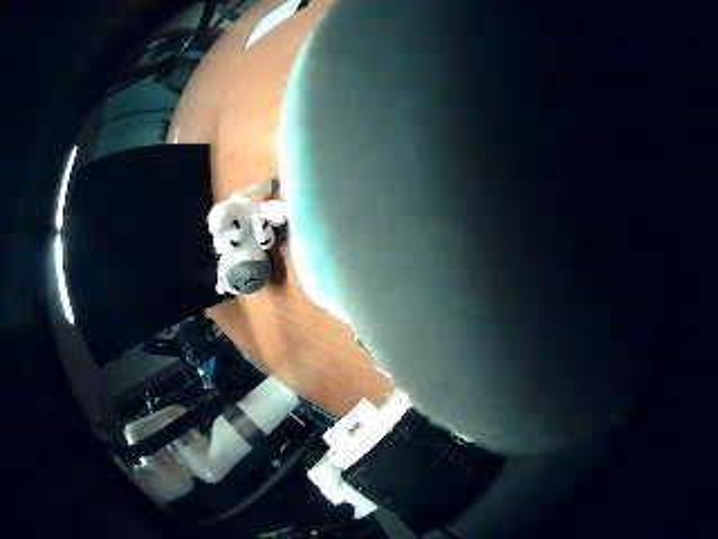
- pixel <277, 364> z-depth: 25 cm
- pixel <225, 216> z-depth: 10 cm
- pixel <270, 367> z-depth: 27 cm
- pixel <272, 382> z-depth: 30 cm
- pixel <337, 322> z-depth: 14 cm
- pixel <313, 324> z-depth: 16 cm
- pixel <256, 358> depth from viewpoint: 29 cm
